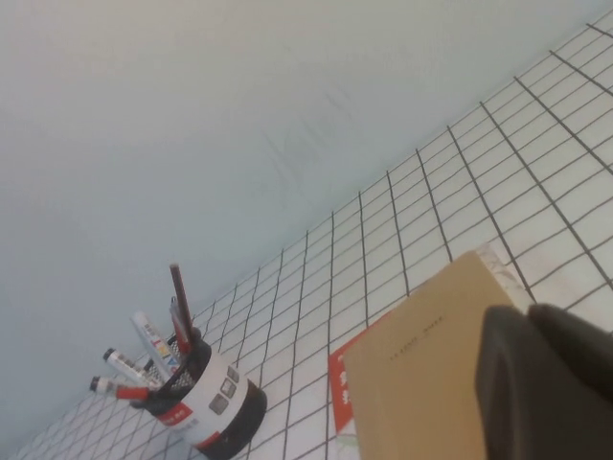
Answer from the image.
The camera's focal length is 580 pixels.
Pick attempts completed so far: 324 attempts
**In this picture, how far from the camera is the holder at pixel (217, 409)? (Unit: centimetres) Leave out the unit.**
54.4

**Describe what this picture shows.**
A tilted view shows a white surface with a grid of dark lines, holding a black-and-white cup of pen-like items and a flat tan object with something red beside it, against a plain grey background, with a blurry dark shape at the lower right.

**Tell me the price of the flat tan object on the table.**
I can't tell its price from this photo.

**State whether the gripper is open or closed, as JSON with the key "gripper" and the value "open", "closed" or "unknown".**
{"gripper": "unknown"}

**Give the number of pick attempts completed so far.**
324 attempts

